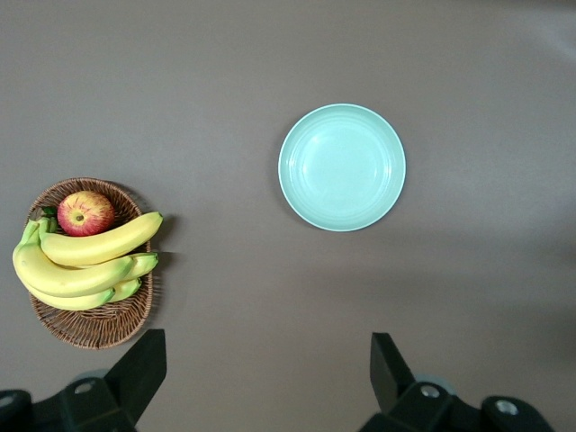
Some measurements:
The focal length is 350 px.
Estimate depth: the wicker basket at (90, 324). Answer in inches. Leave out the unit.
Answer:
22.9
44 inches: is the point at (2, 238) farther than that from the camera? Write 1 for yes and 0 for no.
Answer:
0
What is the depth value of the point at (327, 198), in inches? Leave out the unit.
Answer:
22.3
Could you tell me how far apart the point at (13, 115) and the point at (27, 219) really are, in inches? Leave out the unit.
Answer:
7.1
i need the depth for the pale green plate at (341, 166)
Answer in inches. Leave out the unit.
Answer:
22.2
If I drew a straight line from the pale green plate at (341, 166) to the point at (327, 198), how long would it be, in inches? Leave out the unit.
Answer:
2.2
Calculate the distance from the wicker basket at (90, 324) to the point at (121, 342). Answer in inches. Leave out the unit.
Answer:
2.6
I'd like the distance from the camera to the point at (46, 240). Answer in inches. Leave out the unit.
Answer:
19.8
